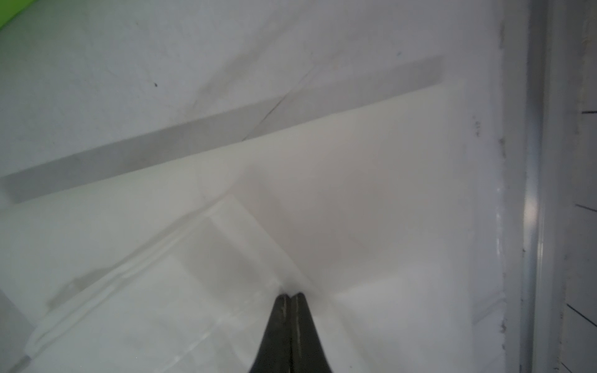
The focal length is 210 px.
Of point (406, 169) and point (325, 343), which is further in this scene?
point (325, 343)

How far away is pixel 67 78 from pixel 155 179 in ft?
0.184

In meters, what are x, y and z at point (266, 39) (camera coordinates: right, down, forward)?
(-0.011, -0.059, 0.090)

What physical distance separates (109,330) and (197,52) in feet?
0.430

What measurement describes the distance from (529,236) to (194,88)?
18.2cm

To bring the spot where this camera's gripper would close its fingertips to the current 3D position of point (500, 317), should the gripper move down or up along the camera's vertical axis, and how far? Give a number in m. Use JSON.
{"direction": "down", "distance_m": 0.020}

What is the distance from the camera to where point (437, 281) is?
4.56 inches

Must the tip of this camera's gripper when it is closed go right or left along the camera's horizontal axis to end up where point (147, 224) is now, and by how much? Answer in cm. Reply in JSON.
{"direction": "left", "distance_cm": 7.2}

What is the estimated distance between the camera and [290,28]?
0.088 metres

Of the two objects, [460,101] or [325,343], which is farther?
[325,343]

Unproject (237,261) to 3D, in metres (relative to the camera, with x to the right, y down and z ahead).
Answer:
(-0.028, 0.036, 0.108)

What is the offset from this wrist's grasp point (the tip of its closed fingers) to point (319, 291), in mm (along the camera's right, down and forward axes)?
(15, 5, 24)

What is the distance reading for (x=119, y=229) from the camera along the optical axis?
0.104 metres

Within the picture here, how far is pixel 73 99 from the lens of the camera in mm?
97

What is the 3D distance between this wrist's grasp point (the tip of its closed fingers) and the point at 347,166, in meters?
0.066

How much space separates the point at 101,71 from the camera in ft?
0.308

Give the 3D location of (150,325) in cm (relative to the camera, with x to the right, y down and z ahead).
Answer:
(-7.0, 6.4, 10.3)

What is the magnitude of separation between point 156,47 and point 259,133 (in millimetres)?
55

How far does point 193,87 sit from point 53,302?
0.408 ft

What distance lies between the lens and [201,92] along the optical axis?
9.5cm

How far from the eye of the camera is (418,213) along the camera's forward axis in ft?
0.351

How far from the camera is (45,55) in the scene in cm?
9.3

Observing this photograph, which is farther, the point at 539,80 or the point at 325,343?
the point at 325,343

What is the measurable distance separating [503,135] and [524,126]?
1.0cm

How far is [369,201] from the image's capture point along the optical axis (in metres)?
0.106
